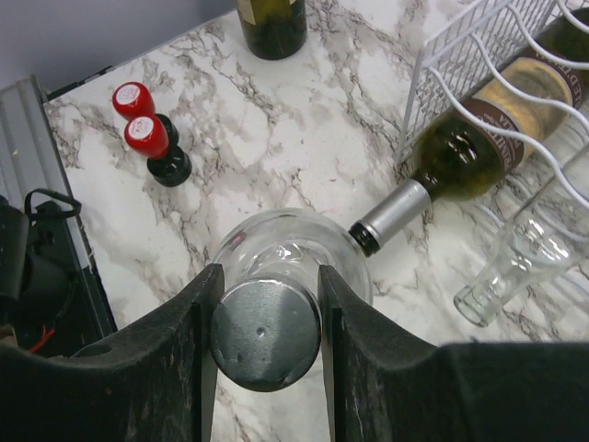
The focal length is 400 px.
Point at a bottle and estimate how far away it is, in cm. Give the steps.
Location: (272, 18)
Edge pixels: (243, 29), (306, 29)
Size in the image = 306 − 243 = 63 px
True size ≈ 6.8 cm
Depth = focal length × true size ÷ size in the image = 400 × 6.8 ÷ 63 = 43.2 cm
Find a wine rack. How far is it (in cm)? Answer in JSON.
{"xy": [462, 55], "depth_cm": 29.5}
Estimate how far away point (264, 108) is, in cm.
43.5
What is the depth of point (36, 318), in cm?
34.6
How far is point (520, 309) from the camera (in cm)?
32.5
